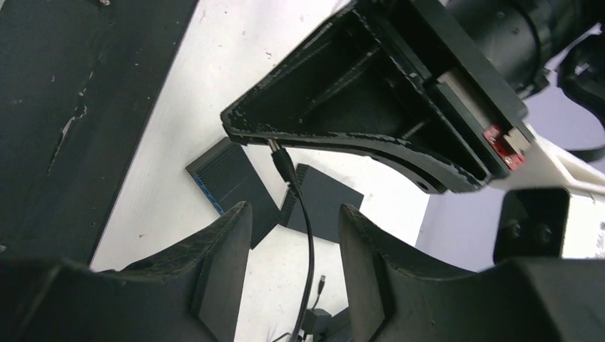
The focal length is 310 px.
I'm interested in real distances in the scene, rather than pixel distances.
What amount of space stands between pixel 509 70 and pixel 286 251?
41.7 cm

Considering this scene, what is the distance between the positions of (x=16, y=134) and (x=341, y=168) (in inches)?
17.14

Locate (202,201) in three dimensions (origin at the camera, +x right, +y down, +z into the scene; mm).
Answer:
(-122, 39, 389)

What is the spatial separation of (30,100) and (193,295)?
30.3cm

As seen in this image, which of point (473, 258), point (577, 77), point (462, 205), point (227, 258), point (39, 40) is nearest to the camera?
point (227, 258)

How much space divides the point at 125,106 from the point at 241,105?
22.9 cm

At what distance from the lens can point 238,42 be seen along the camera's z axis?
0.39m

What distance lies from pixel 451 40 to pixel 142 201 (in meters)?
0.33

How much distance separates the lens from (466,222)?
30.18 inches

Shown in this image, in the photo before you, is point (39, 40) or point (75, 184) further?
point (75, 184)

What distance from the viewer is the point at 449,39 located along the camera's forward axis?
0.12 meters

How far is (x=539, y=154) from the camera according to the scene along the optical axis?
0.12 m

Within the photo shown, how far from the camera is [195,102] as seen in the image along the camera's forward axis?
1.201 ft

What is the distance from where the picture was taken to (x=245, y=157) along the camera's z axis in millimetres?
391

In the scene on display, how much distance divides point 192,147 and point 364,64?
11.01 inches

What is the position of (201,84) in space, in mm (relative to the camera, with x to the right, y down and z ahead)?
(-117, -103, 367)

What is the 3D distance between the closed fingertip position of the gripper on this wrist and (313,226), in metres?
0.35

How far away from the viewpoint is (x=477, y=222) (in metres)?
0.75

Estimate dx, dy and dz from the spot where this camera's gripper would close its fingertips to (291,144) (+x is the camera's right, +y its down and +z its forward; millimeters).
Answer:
(-1, -31, 6)

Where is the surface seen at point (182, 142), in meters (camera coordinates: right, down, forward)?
(-0.137, -0.033, 0.362)

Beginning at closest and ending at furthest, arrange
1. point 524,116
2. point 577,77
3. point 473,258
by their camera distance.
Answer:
point 524,116, point 577,77, point 473,258

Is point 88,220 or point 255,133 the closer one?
point 255,133

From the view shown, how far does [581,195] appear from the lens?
0.400ft

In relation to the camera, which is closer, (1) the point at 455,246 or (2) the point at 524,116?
(2) the point at 524,116

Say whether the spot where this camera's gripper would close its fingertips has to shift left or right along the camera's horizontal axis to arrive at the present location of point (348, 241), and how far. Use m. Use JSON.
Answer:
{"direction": "right", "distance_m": 0.022}

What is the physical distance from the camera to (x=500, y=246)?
6.14 inches

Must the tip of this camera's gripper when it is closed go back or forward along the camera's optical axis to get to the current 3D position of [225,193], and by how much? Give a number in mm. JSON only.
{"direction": "forward", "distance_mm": 231}
